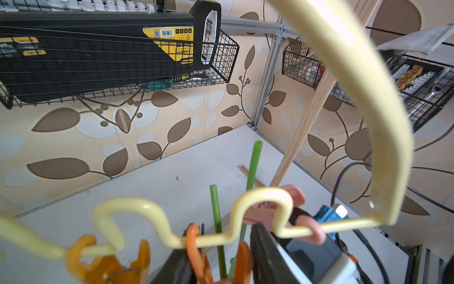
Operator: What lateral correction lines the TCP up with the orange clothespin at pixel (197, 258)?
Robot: Left: 1.3 centimetres.
